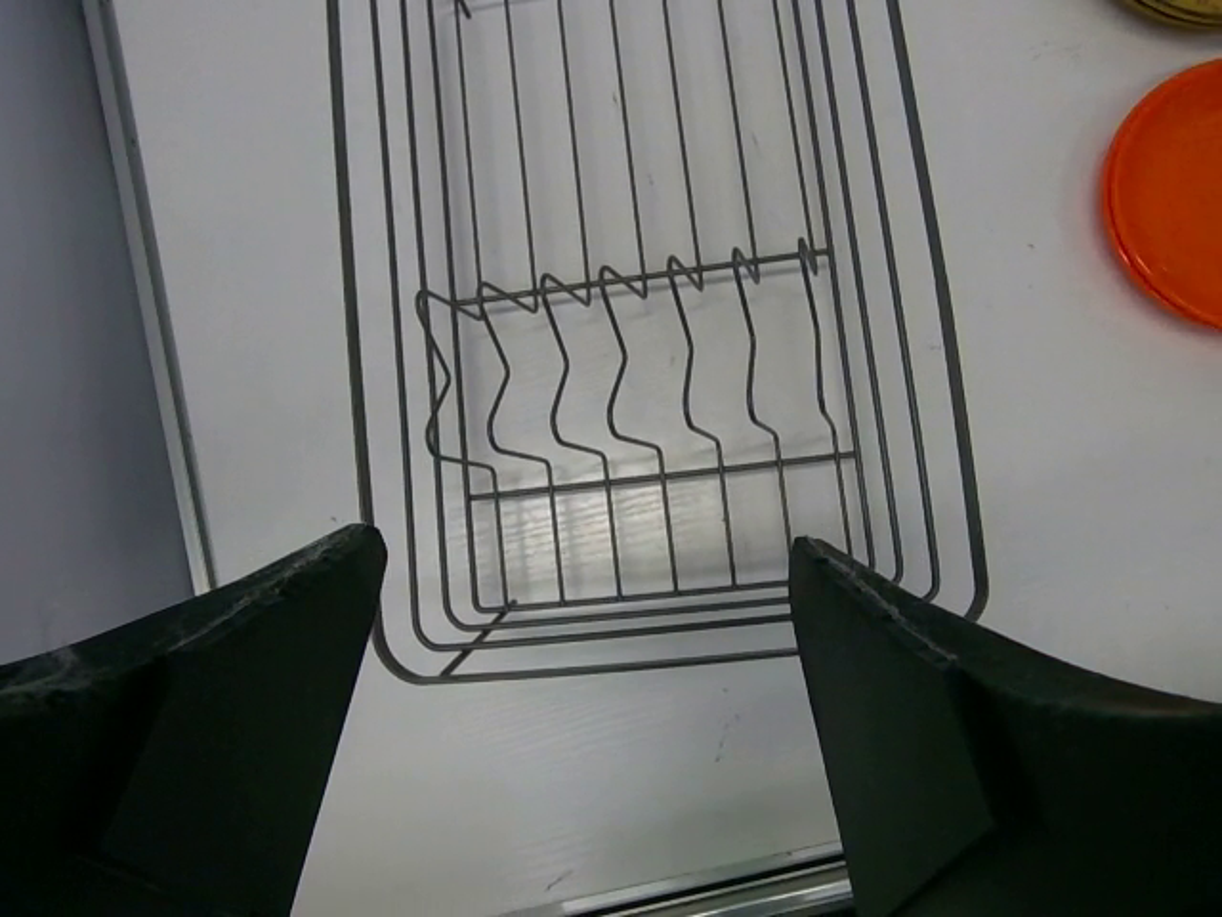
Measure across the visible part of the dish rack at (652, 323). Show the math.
Real span ≈ 34.3 cm
Edge pixels: (348, 346), (949, 299)
Span in pixels = √((949 - 348)² + (346 - 299)²) = 603 px
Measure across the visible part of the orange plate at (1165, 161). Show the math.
Real span ≈ 11.8 cm
Edge pixels: (1162, 85), (1162, 304)
Span in pixels = 304 - 85 = 219 px
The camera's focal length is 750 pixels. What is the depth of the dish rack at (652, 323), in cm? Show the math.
Distance from the camera = focal length × real span / span in pixels = 750 × 34.3 / 603 = 42.7 cm
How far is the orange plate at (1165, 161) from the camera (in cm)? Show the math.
Distance from the camera = focal length × real span / span in pixels = 750 × 11.8 / 219 = 40.4 cm
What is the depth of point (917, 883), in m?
0.09
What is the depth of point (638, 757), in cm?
40.5
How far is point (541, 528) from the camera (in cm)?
42.0
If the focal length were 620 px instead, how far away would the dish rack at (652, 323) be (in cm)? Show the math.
Distance from the camera = focal length × real span / span in pixels = 620 × 34.3 / 603 = 35.3 cm
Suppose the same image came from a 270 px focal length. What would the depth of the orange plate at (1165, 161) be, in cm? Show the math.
Distance from the camera = focal length × real span / span in pixels = 270 × 11.8 / 219 = 14.5 cm
